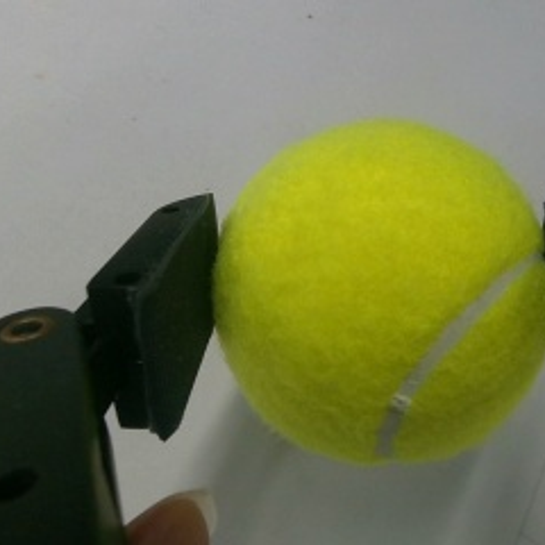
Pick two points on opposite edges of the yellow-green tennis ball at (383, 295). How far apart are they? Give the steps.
Physical size ≈ 5.3 cm
Edges: (383, 121), (383, 459)
Size in pixels = 459 − 121 = 338 px
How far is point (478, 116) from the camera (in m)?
0.194
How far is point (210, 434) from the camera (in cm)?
13.7
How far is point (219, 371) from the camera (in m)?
0.144
